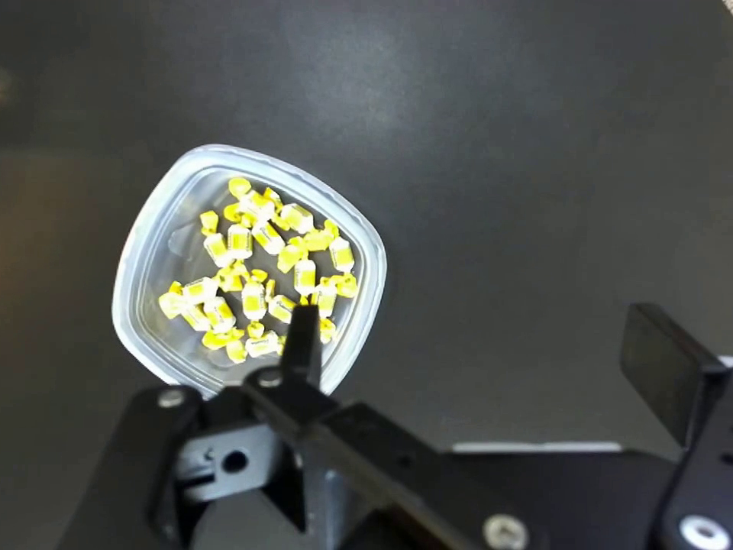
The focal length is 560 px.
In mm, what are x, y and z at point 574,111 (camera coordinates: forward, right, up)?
(400, 149, 117)

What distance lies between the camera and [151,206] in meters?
0.41

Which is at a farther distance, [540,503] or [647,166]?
[647,166]

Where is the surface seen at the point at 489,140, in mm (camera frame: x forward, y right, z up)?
(411, 90, 98)

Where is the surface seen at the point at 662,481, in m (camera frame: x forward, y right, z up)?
(0.088, 0.046, -0.032)

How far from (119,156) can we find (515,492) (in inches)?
17.79

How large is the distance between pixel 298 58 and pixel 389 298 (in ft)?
0.64

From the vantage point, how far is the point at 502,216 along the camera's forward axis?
1.370 ft

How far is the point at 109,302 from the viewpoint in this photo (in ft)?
1.55

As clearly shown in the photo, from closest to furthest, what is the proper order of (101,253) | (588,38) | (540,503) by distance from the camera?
(540,503) → (588,38) → (101,253)

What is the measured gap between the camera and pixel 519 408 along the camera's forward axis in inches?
17.15

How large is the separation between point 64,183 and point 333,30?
253 mm

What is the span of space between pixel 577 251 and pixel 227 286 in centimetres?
27.2

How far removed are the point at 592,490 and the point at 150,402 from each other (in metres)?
0.08

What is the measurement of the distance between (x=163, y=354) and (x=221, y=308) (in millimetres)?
57

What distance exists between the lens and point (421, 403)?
0.45 metres

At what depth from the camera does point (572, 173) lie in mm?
406

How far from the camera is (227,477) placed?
0.12 metres

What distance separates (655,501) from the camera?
84mm

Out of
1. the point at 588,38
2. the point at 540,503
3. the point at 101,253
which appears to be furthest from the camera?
the point at 101,253

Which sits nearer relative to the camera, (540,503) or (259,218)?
(540,503)

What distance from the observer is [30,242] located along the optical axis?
0.48m

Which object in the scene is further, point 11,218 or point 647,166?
point 11,218
